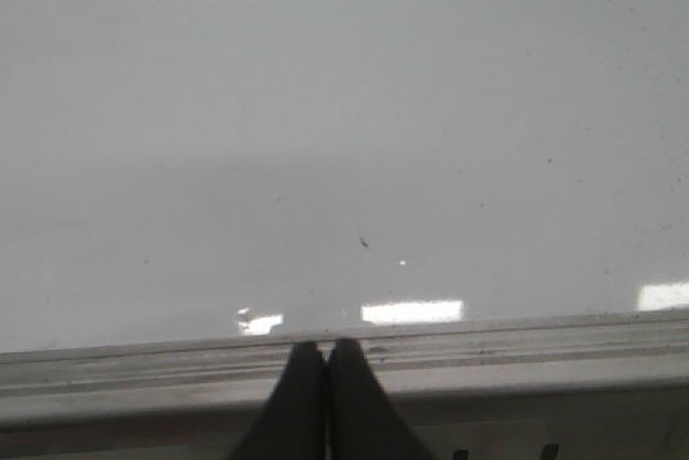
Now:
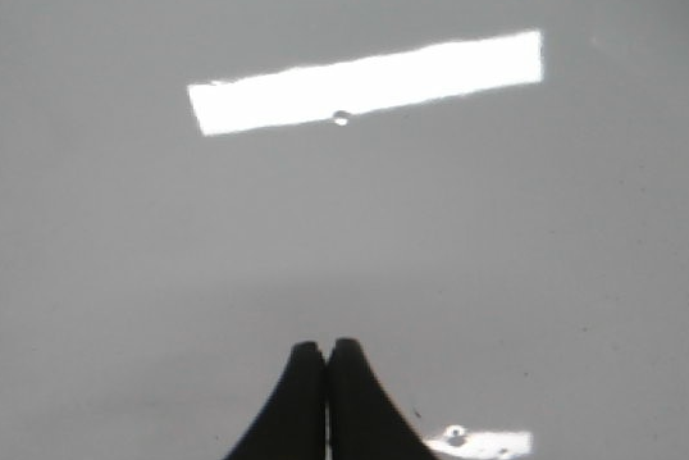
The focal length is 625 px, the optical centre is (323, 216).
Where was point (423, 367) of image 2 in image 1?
[372, 198]
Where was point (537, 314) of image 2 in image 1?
[498, 147]
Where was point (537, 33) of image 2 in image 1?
out of view
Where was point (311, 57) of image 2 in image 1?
out of view
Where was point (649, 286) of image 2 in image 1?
[620, 121]
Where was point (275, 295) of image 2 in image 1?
[214, 114]
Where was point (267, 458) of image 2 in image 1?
on the gripper
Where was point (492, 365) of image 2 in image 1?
[445, 199]
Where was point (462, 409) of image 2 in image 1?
[410, 242]
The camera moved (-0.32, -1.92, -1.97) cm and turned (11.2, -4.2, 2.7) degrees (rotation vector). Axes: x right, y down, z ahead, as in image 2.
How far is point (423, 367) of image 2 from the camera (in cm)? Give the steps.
Match in image 1: (372, 198)
Lens distortion: small
Corrected for the turn = (372, 198) rotated by (-11.2, 4.2, -2.7) degrees = (422, 318)
Parallax in y = 318 - 367 = -49 px
Pixels from centre = 318 - 216 = 102 px
Depth = (focal length * move down - pixels from centre * move ahead) / parallax = (625 * (-1.92) - 102 * (-1.97)) / (-49) = (-1200 - (-200.94)) / (-49) = -999.06 / (-49) = 20.4 cm
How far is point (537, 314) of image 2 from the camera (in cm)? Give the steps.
Match in image 1: (498, 147)
Lens distortion: small
Corrected for the turn = (498, 147) rotated by (-11.2, 4.2, -2.7) degrees = (547, 260)
Parallax in y = 260 - 314 = -54 px
Pixels from centre = 260 - 216 = 44 px
Depth = (focal length * move down - pixels from centre * move ahead) / parallax = (625 * (-1.92) - 44 * (-1.97)) / (-54) = (-1200 - (-86.68)) / (-54) = -1113.32 / (-54) = 20.6 cm
